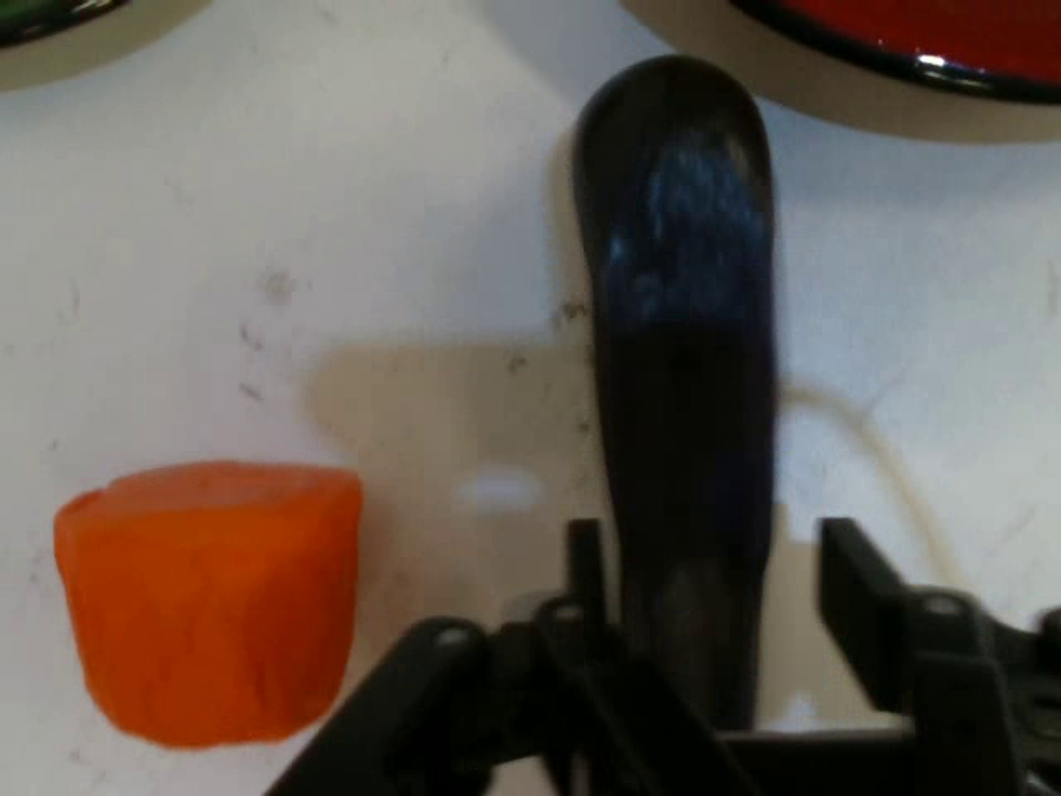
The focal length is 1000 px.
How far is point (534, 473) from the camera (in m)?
0.236
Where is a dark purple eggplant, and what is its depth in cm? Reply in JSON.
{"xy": [682, 365], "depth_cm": 19.7}
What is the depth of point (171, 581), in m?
0.191
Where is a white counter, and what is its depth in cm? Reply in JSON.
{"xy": [415, 216], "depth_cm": 23.9}
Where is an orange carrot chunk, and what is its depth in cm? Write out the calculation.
Pixel: (213, 602)
Edges: (68, 605), (355, 605)
Span in pixels = 355 - 68 = 287 px
Physical span ≈ 5.6 cm
Depth = focal length * physical span / span in pixels = 1000 * 5.6 / 287 = 19.5 cm
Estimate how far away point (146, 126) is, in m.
0.243
